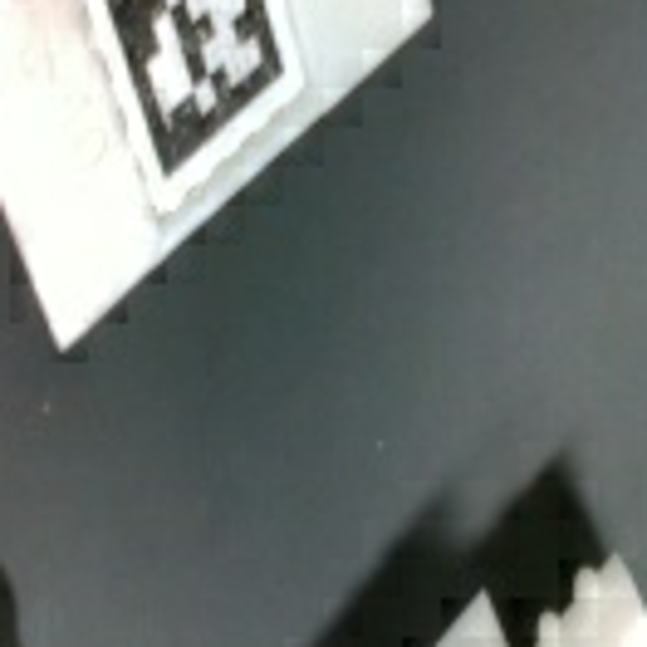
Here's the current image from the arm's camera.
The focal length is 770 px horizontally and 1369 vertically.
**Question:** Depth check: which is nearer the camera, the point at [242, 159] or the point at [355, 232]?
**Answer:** The point at [242, 159]

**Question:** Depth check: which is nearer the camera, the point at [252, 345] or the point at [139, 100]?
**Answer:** The point at [139, 100]

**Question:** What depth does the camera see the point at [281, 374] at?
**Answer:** ~6.1 inches

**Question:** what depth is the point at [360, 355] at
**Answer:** ~6.2 inches

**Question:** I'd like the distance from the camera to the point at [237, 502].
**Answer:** ~6.3 inches

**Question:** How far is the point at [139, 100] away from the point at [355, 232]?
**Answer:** ~2.1 inches

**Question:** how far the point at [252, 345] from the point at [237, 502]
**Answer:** ~0.8 inches

